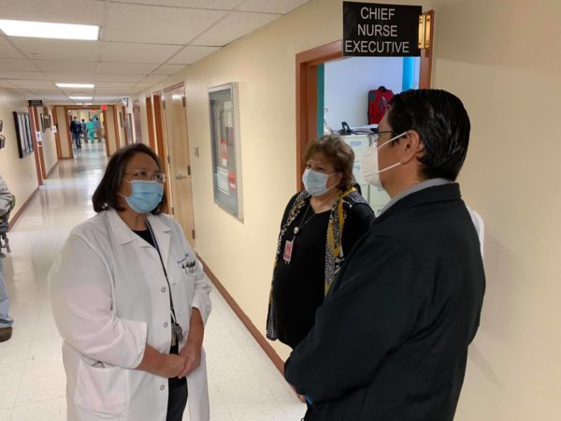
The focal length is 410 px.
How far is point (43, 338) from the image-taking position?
3350mm

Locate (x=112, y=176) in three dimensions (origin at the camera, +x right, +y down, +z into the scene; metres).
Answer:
(-0.64, -0.13, 1.56)

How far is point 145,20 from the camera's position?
238 cm

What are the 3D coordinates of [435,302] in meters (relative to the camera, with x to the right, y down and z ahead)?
(0.32, 0.19, 0.84)

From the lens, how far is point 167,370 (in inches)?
58.0

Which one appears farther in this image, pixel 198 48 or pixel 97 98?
pixel 97 98

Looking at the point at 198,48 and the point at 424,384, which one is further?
the point at 198,48

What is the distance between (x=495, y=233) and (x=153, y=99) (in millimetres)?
6482

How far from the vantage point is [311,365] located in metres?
0.94

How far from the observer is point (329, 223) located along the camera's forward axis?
5.75ft

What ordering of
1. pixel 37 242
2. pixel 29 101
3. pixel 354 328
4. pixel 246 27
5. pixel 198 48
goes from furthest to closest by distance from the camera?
1. pixel 29 101
2. pixel 37 242
3. pixel 198 48
4. pixel 246 27
5. pixel 354 328

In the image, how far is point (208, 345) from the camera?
3.21m

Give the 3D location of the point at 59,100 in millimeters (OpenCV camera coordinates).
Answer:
(-6414, -3186, 11797)

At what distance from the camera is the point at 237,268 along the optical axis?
3.68 meters

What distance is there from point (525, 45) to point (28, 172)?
979 cm

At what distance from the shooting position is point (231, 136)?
346 centimetres

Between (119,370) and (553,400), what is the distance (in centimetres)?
138

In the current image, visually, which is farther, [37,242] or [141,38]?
[37,242]

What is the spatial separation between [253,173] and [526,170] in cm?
212

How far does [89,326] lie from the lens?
4.35ft

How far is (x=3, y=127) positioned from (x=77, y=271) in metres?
7.08

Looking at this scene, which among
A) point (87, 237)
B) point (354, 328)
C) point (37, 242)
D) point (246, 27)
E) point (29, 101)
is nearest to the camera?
point (354, 328)

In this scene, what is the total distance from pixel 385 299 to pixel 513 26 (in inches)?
36.1
